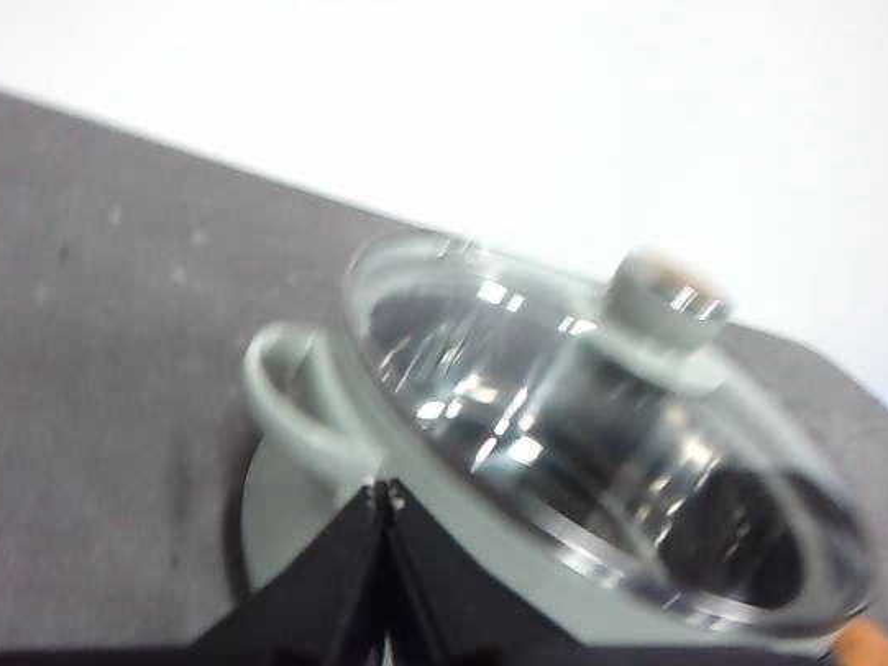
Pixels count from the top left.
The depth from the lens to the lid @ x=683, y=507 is three hundred eighty-seven millimetres.
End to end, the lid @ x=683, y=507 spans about two hundred thirty-seven millimetres.
